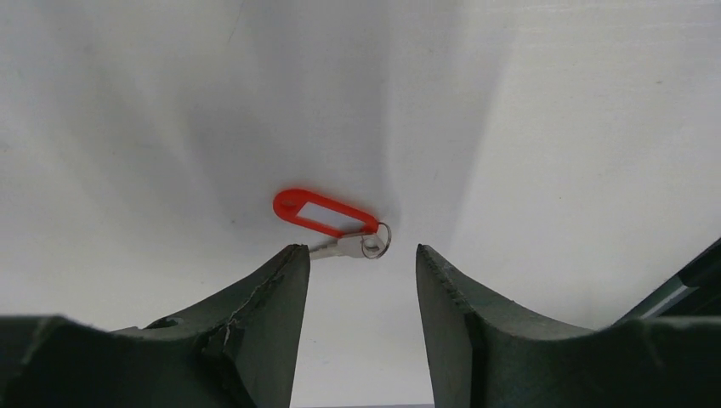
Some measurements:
Query: Give the depth of the oval red plastic tag located at (x=326, y=213) relative to the camera. Report lengths in millimetres. Just the number.
Result: 165
Query: Give the depth of point (x=560, y=274) relative to the camera. Report lengths in millimetres. Just the number.
Result: 213
Query: Give the depth of point (x=95, y=19) relative to the camera. Report lengths in millimetres. Just the number.
Result: 98
Query: Give the depth of point (x=169, y=299) relative to the camera. Report lengths in millimetres. Just the number.
Result: 231
Query: Give the depth of point (x=413, y=175) relative to the camera. Report lengths in millimetres. Just the number.
Result: 147
Query: Give the depth of point (x=500, y=44) relative to the camera. Report lengths in millimetres. Just the number.
Result: 106
Query: Guess how far point (x=293, y=187) is from the lens. Report lengths in millimetres. Just the number.
Result: 152
Query: Let me check the distance from point (x=560, y=274) to the oval red plastic tag located at (x=326, y=213). Report lengths in millimetres. Just the number.
Result: 144
